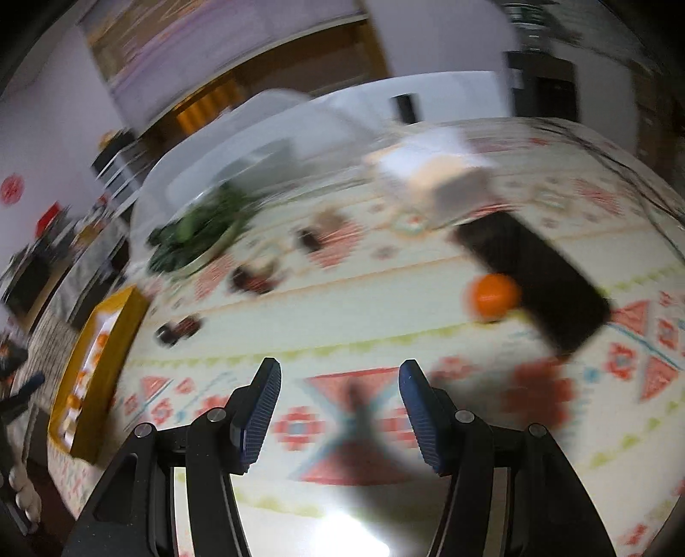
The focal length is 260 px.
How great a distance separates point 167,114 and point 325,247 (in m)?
1.774

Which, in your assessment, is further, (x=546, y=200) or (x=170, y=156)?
(x=170, y=156)

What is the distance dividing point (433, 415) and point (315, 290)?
19.0 cm

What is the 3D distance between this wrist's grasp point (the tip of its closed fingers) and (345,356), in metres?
0.065

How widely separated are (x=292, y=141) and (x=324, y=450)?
425mm

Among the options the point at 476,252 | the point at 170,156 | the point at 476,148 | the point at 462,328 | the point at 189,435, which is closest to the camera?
the point at 189,435

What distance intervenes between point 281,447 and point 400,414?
3.34 inches

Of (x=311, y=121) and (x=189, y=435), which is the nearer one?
(x=189, y=435)

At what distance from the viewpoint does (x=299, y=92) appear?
3.632 feet

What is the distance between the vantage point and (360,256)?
0.863 feet

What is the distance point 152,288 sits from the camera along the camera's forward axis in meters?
0.416

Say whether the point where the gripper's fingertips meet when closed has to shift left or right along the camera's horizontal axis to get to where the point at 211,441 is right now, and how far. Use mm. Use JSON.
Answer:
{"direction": "left", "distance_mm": 38}

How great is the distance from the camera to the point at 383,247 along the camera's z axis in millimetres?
259

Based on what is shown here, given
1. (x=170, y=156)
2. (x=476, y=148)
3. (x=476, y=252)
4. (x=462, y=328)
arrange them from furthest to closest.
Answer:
(x=170, y=156) > (x=476, y=148) > (x=476, y=252) > (x=462, y=328)

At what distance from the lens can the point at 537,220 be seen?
210mm

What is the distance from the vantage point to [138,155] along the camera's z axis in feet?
3.613

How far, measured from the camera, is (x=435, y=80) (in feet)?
1.919

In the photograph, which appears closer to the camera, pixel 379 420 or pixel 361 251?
pixel 379 420

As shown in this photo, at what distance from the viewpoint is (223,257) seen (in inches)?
14.60

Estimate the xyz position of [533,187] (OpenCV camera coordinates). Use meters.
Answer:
(0.249, -0.139, 0.246)

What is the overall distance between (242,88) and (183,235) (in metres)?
1.306

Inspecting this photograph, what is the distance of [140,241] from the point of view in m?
0.526

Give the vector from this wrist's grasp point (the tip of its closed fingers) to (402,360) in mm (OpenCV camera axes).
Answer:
(43, 8, 46)

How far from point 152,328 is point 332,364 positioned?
0.304 m

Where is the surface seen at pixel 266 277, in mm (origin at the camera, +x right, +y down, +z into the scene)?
(-80, -21, 282)

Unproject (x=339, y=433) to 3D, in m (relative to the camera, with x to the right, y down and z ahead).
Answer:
(0.001, 0.089, 0.155)

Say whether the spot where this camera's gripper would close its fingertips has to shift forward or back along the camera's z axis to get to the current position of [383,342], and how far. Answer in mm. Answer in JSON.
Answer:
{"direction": "forward", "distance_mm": 60}
